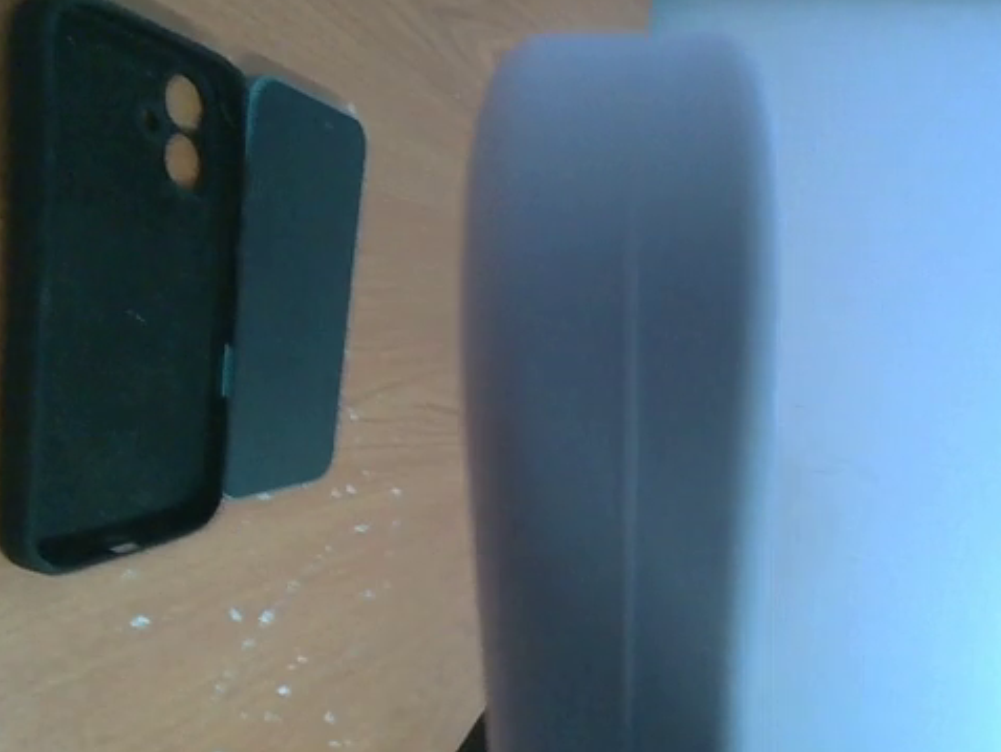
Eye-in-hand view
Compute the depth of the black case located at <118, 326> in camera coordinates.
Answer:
9.2 in
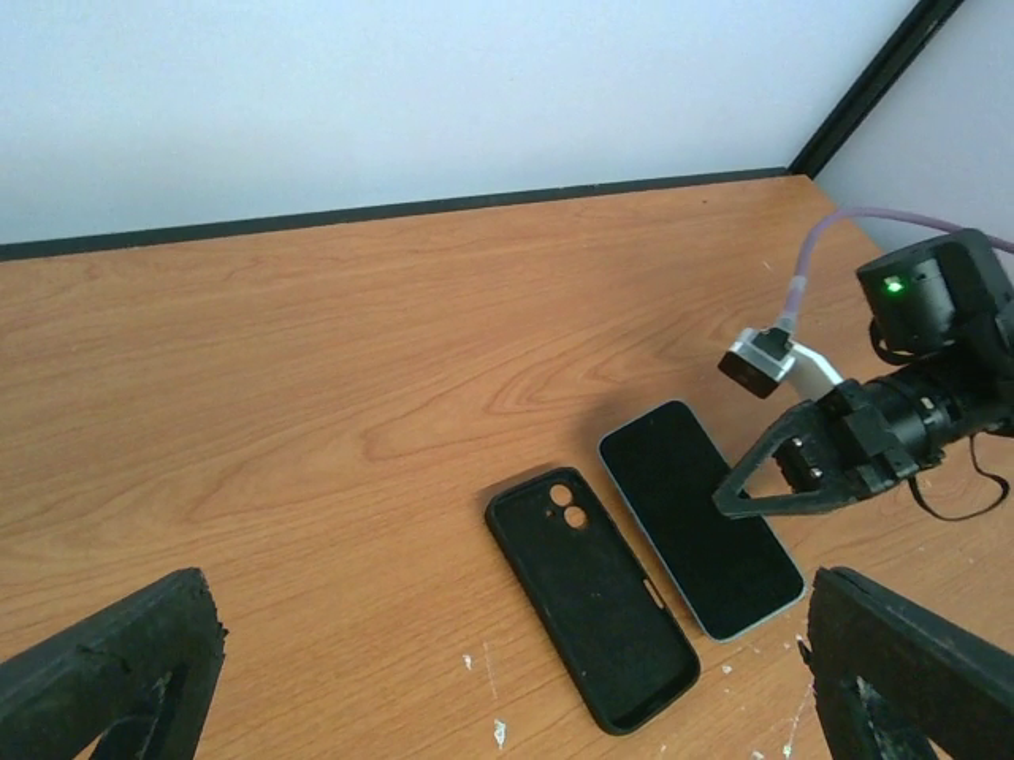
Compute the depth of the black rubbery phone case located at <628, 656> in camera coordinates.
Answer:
14.2 in
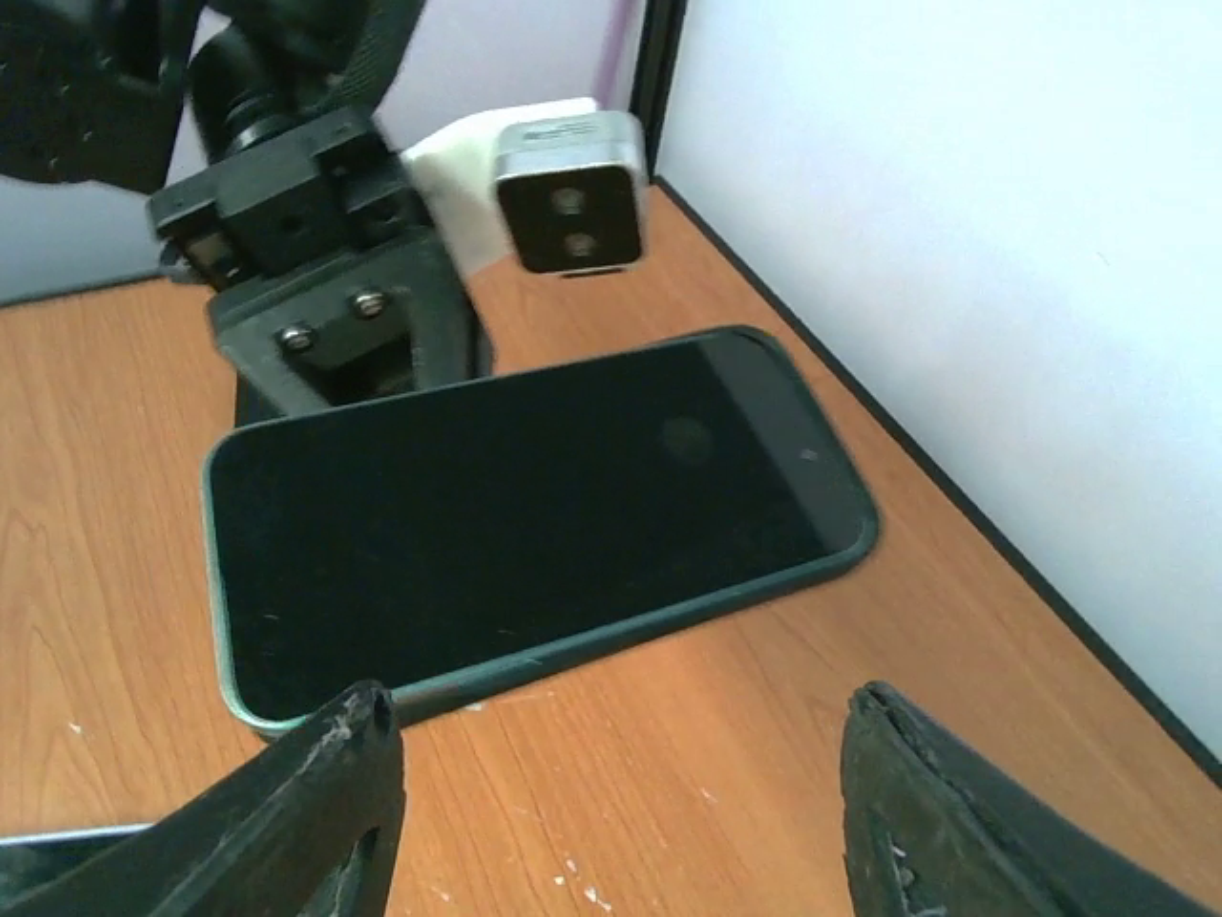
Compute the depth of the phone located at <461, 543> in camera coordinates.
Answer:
6.4 in
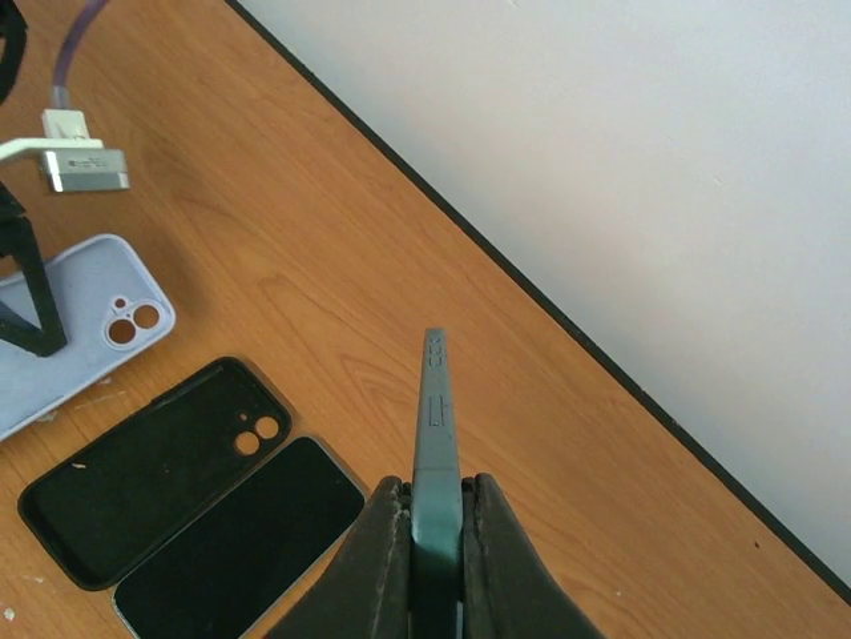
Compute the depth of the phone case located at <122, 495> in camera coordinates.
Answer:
12.3 in
